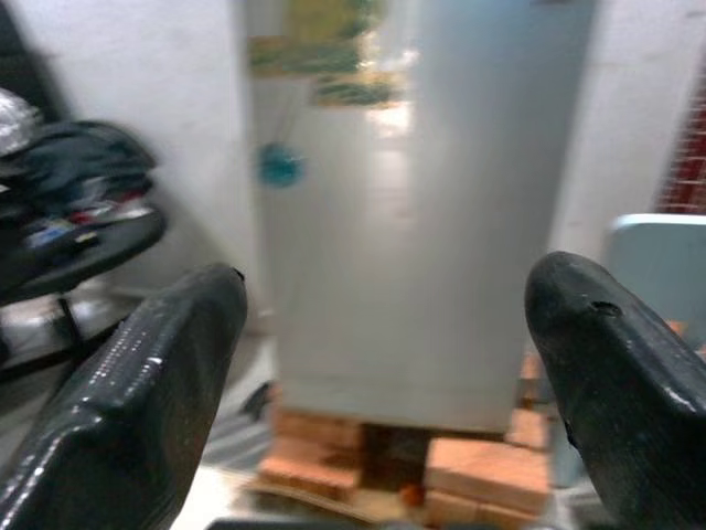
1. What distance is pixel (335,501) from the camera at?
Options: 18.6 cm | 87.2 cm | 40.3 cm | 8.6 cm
87.2 cm
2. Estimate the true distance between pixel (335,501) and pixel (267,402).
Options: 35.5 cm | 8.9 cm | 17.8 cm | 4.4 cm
35.5 cm
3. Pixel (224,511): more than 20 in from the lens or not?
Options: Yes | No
Yes
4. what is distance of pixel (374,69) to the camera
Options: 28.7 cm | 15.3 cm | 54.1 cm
54.1 cm
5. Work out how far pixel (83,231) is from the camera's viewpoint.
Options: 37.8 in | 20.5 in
37.8 in
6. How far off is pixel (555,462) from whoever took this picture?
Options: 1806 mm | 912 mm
912 mm
